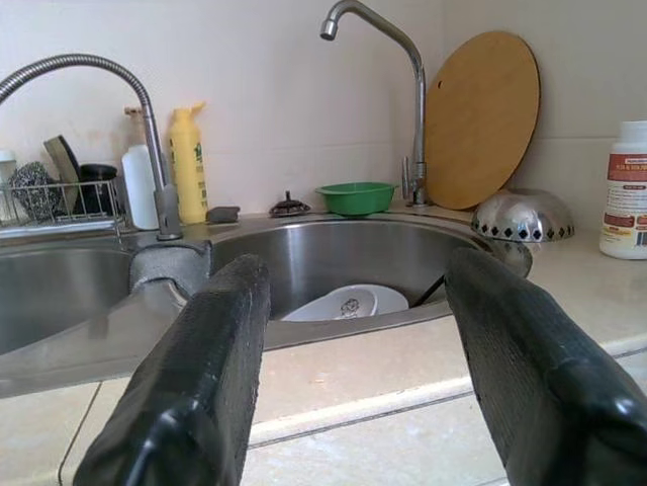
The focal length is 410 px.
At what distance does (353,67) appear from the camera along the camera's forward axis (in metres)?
0.74

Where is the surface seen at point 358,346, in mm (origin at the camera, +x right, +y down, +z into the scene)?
(22, 71, 265)

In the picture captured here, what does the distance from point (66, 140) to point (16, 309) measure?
26.3 centimetres

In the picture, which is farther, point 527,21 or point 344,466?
point 527,21

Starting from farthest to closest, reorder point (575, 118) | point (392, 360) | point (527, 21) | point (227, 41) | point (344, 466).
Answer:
point (227, 41)
point (527, 21)
point (575, 118)
point (392, 360)
point (344, 466)

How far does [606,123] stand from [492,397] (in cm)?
51.5

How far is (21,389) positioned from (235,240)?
390 mm

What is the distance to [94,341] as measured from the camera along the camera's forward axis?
0.976ft

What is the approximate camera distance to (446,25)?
2.442 ft

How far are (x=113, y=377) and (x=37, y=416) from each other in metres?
0.04

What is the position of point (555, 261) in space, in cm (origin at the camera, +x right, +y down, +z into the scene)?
(22.9, 2.5, 40.6)

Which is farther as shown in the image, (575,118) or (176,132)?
(176,132)

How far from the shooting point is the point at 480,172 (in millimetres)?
622

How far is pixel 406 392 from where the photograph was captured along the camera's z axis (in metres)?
0.22

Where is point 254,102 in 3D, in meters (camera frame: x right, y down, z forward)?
(-0.120, -0.229, 0.701)

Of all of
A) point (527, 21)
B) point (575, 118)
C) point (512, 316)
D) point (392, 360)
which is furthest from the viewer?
point (527, 21)

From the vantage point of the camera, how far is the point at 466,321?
0.09m

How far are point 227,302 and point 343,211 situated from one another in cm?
61.4

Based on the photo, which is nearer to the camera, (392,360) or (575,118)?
(392,360)

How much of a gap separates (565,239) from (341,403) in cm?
39.3

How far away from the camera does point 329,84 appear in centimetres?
73.2

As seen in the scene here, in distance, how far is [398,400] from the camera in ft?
0.71

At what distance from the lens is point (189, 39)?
2.150ft
